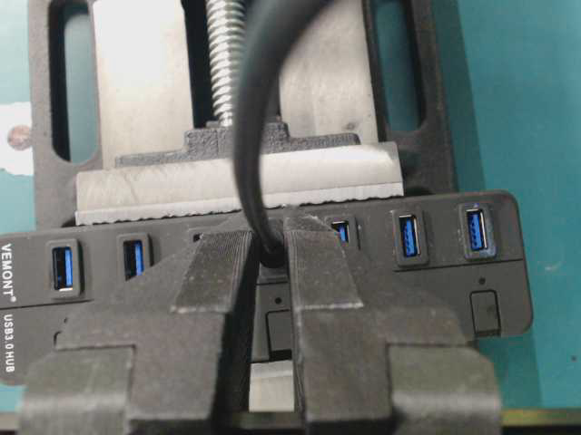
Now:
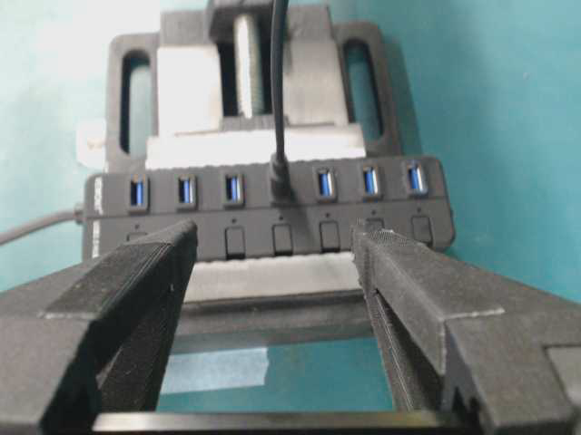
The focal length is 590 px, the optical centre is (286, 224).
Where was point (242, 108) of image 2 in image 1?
[220, 109]
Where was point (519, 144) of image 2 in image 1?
out of view
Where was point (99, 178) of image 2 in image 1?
[8, 246]
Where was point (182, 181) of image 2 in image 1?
[129, 244]
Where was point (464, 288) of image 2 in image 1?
on the gripper
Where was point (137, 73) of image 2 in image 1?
[75, 26]
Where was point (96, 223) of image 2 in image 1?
[8, 316]
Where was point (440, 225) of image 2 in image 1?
[512, 304]
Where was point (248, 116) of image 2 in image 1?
[227, 125]
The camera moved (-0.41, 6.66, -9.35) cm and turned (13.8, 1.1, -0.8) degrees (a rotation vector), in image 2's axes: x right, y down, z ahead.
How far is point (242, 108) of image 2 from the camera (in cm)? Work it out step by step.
Same point in image 1: (220, 109)
Lens distortion: small
Without the rotation = (220, 109) rotated by (-13.8, -1.1, 0.8) degrees = (210, 251)
Disparity in y = 251 - 108 = 143 px
Pixels from centre = 251 - 224 = 27 px
Depth = (focal length × move down - pixels from centre × move ahead) / disparity = (590 × 6.66 - 27 × (-9.35)) / 143 = (3929.4 - (-252.45)) / 143 = 4181.85 / 143 = 29.2 cm
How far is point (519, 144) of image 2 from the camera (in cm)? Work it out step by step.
Same point in image 1: out of view, so can't triangulate
Estimated depth ≈ 34.0 cm
